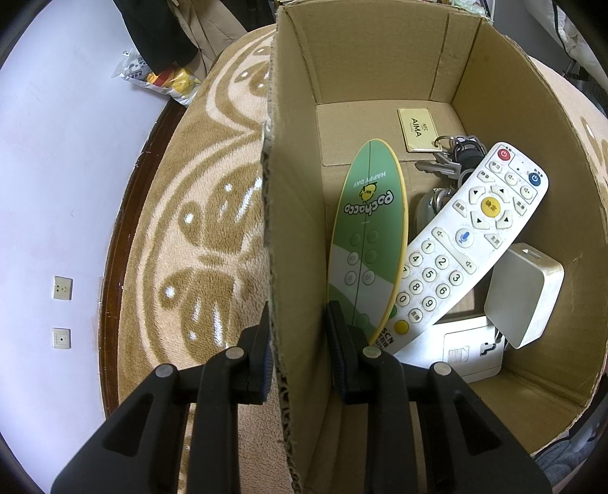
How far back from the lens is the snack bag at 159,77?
607 mm
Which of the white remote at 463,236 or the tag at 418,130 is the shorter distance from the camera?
the white remote
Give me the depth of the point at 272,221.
61 mm
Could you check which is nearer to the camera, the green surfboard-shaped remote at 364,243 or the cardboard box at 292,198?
the cardboard box
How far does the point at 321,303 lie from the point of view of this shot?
111 mm
